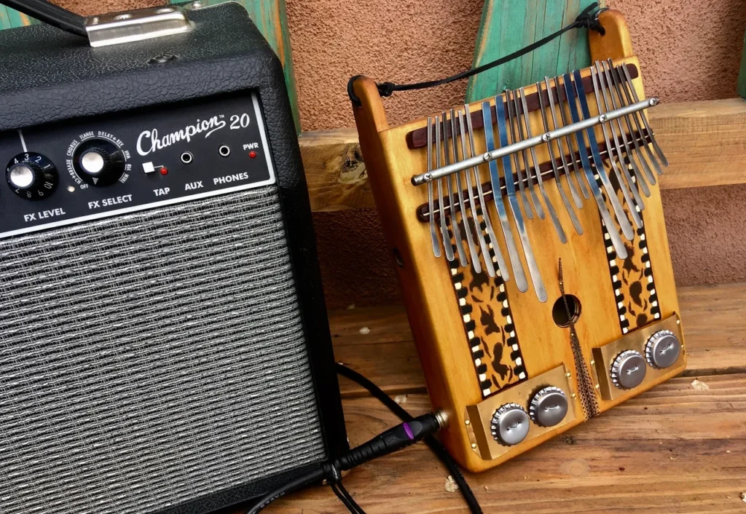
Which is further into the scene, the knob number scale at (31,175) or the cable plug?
The cable plug.
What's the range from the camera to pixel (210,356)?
56.1 cm.
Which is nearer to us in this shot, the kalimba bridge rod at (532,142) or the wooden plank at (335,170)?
The kalimba bridge rod.
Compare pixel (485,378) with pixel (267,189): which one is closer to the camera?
Pixel (267,189).
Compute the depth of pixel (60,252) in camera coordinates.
51.7 cm.
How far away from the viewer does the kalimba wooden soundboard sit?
63.6 cm.
